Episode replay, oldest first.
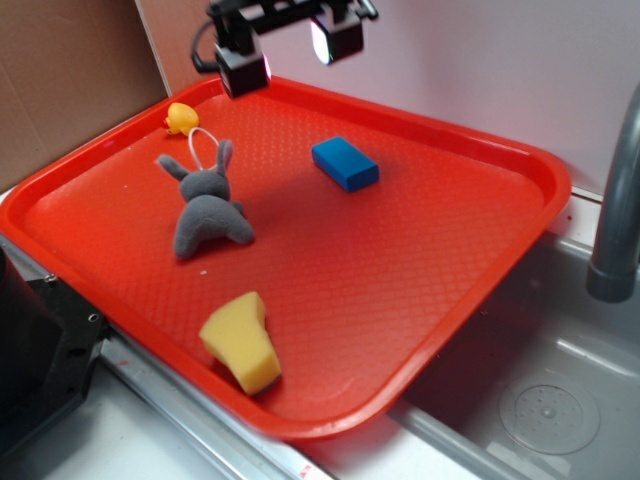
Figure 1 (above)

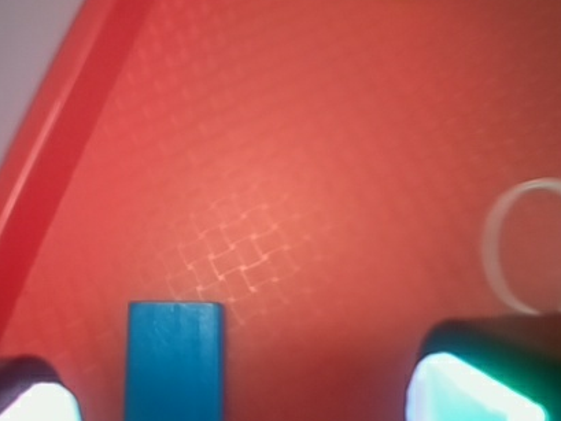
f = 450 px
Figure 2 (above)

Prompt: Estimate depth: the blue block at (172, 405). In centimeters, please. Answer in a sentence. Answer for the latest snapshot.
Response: Measured from the camera, the blue block at (172, 405) is 12.8 centimetres away.

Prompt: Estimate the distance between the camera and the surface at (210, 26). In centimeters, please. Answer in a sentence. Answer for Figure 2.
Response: Seen from the camera, the surface at (210, 26) lies at a depth of 16.7 centimetres.

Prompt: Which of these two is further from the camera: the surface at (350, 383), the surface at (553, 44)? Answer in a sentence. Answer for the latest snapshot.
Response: Seen from the camera, of the surface at (350, 383) and the surface at (553, 44) the further one is the surface at (553, 44).

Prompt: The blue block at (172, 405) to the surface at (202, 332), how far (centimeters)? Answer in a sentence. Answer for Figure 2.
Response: The distance of the blue block at (172, 405) from the surface at (202, 332) is about 2.3 centimetres.

